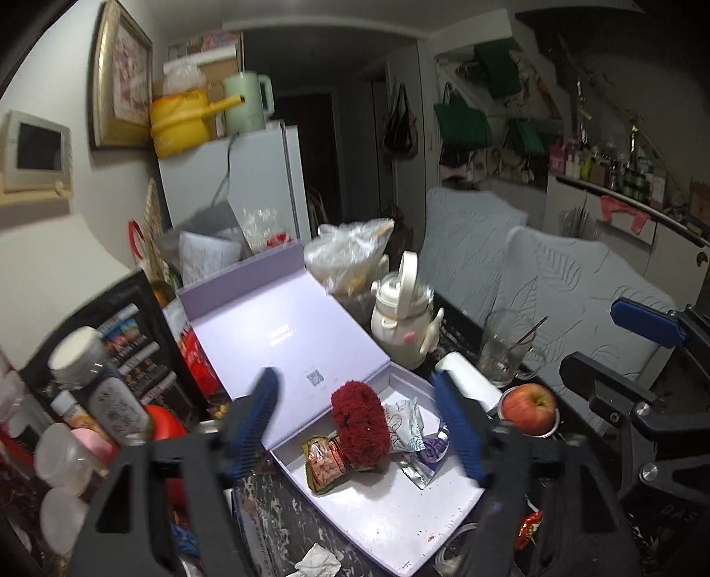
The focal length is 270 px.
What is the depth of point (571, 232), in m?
1.193
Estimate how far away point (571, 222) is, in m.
1.177
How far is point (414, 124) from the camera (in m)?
1.796
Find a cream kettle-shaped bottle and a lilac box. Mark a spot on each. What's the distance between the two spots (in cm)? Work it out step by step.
Cream kettle-shaped bottle: at (405, 331), depth ≈ 39.7 cm
Lilac box: at (260, 313), depth ≈ 40.2 cm
Gap across the image ≈ 22.2 cm
Depth gap = 40.2 - 39.7 = 0.5 cm
Distance = sqrt(gap across the image^2 + depth gap^2) = sqrt(22.2^2 + 0.5^2) = 22.2 cm
